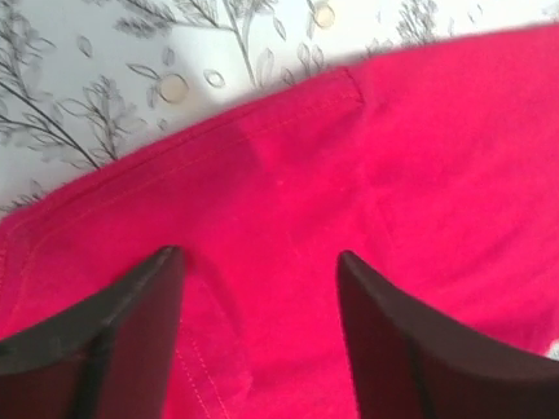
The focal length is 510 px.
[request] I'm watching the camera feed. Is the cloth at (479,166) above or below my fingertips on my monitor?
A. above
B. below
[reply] A
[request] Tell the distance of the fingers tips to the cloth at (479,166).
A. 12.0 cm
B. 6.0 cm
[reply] A
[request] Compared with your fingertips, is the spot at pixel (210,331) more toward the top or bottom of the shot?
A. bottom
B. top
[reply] A
